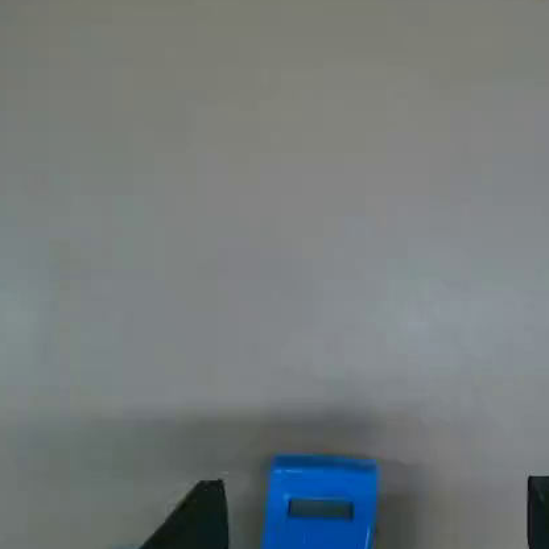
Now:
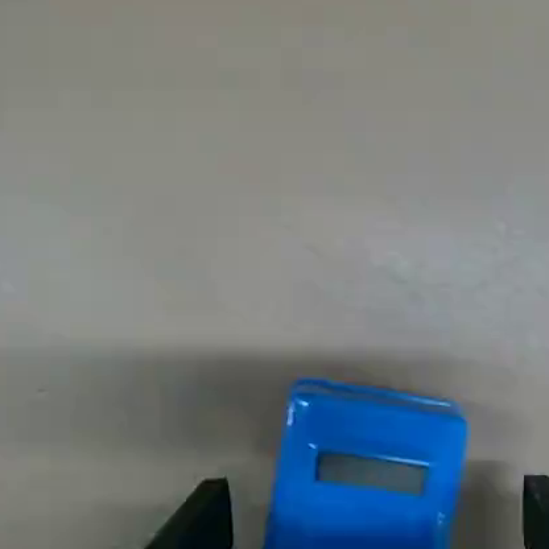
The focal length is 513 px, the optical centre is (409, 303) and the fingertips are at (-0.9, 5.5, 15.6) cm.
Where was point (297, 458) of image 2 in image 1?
[278, 504]
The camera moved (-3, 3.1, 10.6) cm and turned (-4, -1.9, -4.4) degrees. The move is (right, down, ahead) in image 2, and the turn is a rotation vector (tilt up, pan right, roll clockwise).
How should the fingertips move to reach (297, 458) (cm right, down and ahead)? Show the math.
Same point in image 1: (278, 504)
Lens distortion: small, but the shift is too small to rely on once the turn is undone
Depth by eye: about 14.2 cm
Right of the camera = (x - centre x) * depth / focal length = (297 - 409) * 14.2 / 513 = -3.1 cm
Down from the camera = (y - centre y) * depth / focal length = (458 - 303) * 14.2 / 513 = 4.3 cm
From the fingertips = (right, down, depth) - fingertips = (-3.1, 4.3, 14.2) - (-0.9, 5.5, 15.6) = (-2.2, -1.2, -1.4) cm
Would the fingertips close on that exact spot? maybe
